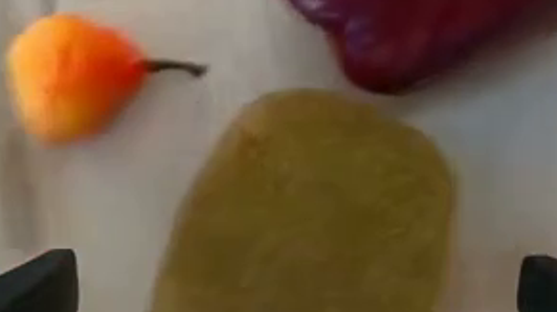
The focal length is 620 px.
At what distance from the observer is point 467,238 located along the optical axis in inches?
6.03

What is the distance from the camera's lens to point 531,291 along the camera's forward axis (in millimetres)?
107

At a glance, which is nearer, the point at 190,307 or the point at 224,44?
the point at 190,307

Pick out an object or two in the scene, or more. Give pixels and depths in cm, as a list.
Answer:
- small orange berry (71, 73): 14.2 cm
- brown kiwi-like fruit (301, 265): 11.2 cm

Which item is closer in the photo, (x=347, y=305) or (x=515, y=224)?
(x=347, y=305)

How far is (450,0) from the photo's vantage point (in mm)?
107

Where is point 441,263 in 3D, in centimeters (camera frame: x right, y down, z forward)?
(3.0, 2.0, 11.7)

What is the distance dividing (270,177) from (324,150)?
1.1 centimetres

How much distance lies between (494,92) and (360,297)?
70mm

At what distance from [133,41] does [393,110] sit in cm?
7.1

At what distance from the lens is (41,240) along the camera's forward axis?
0.550 ft

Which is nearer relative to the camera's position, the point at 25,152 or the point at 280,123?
the point at 280,123

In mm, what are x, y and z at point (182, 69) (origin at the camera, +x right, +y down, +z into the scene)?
(-26, -23, 164)

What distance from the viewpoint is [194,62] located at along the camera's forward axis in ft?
0.54

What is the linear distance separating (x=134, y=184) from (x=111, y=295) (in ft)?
0.10

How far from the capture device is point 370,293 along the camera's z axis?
0.11 m

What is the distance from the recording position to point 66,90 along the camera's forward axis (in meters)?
0.14

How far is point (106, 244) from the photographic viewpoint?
165mm
